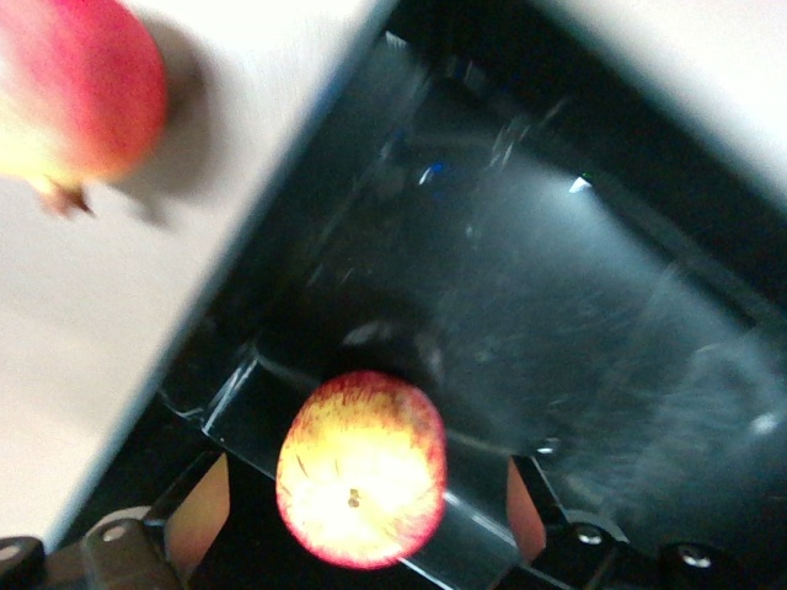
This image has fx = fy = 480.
**Question:** How far forward is the box at x=555, y=309, measured from the fingertips along where the gripper points?
**Answer:** approx. 2.2 in

**Question:** Could you tell me how far to the left or right the apple at x=360, y=467 is from the fingers?
**Answer:** 0.1 in to the left

**Question:** Give the along-axis distance from the fingertip plane to the apple at x=360, y=467.
**Answer:** approx. 0.3 in

**Question:** Estimate the sideways and vertical offset of the box at x=555, y=309 from the gripper's line of sight.
**Answer:** 3.2 in to the right / 2.1 in up

